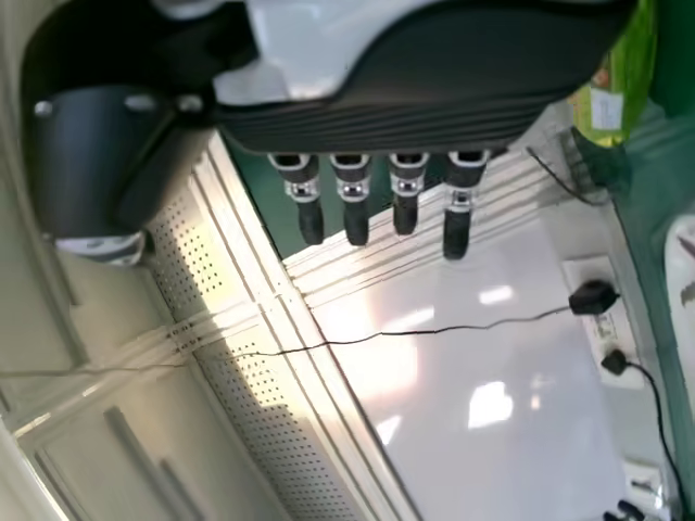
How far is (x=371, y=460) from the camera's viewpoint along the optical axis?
83.9 centimetres

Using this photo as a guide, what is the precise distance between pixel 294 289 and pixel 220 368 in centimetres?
32.6

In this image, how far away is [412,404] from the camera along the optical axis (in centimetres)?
77.9

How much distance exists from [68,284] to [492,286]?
835mm

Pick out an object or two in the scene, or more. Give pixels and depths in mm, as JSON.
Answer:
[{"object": "packet", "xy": [621, 81], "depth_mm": 174}]

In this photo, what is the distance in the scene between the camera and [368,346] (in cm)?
78.3

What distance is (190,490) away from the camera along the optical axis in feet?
2.541

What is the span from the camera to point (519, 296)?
25.66 inches

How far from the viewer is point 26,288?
63.0 cm

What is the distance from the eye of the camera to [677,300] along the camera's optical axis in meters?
0.283

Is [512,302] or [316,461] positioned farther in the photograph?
[316,461]

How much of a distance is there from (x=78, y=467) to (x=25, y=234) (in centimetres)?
47.0

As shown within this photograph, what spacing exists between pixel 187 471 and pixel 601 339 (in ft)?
2.840

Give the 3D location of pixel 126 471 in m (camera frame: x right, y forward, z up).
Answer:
(-0.486, 0.667, -0.420)

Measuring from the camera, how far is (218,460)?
87.9 centimetres

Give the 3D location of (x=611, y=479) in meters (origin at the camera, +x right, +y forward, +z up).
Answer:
(0.474, 0.655, -0.429)

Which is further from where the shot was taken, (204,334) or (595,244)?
(204,334)

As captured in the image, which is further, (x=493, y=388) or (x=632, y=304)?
(x=493, y=388)
